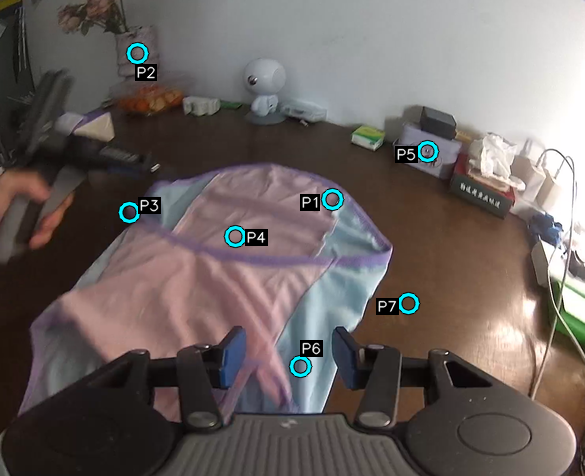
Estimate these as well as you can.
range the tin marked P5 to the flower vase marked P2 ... 81.4 cm
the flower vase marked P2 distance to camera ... 64.6 cm
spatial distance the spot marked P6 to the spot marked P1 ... 21.7 cm
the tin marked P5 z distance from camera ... 42.6 cm
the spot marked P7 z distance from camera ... 25.4 cm
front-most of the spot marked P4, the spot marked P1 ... the spot marked P4
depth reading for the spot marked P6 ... 20.3 cm
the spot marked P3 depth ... 33.1 cm
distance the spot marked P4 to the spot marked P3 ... 15.1 cm
